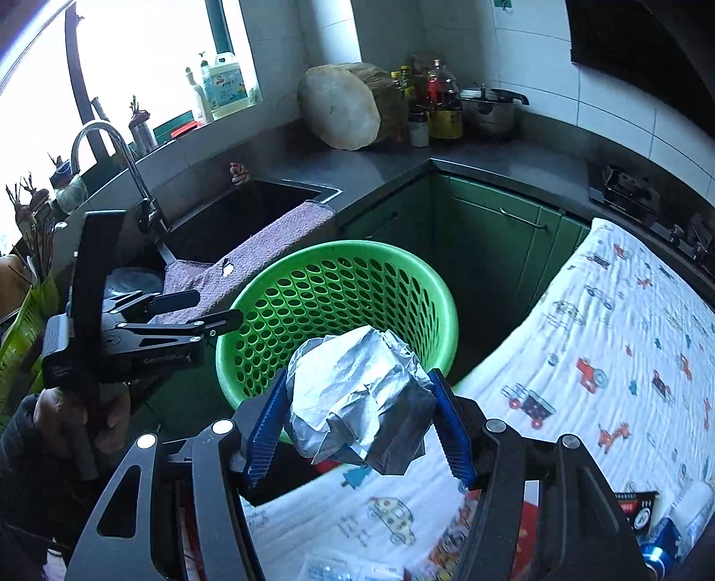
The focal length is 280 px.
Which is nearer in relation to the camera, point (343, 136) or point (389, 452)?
point (389, 452)

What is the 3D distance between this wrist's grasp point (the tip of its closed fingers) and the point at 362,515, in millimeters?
133

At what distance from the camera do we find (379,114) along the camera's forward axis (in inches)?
23.62

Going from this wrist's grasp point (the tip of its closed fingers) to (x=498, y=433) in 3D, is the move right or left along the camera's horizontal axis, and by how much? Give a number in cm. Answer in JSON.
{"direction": "right", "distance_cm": 4.0}

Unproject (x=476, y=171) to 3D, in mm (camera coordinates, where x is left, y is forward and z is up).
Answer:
(-308, 600, 342)

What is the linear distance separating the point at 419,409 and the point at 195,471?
0.071 metres

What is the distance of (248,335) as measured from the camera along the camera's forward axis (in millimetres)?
340

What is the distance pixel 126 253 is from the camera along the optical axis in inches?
23.04

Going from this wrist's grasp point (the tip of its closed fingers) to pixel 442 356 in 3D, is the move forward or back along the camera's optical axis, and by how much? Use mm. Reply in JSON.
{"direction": "forward", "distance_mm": 109}

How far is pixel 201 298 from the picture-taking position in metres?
0.391

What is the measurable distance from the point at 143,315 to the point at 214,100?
2.649ft

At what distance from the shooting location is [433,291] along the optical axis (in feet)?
0.995

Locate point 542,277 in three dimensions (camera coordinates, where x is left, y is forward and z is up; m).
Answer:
(-0.524, 0.644, 0.075)

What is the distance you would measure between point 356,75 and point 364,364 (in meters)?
0.775

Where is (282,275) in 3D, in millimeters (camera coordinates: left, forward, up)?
(104, 378, 41)

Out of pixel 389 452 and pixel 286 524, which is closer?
pixel 389 452

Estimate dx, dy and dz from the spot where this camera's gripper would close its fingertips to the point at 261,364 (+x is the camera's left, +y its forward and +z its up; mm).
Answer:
(132, 228, -46)

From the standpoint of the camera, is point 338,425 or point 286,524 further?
point 286,524

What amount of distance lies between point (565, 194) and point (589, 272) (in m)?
0.337

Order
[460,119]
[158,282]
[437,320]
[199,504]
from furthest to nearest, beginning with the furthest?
[460,119]
[158,282]
[437,320]
[199,504]

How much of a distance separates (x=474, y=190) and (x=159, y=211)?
0.852m

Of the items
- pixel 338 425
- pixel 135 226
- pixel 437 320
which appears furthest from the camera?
pixel 135 226

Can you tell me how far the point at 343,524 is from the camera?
0.164 meters

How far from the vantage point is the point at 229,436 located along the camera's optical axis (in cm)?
6.7

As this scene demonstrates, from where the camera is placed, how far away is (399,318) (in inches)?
16.22

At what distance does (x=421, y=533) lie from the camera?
150 mm

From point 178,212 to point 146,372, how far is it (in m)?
0.751
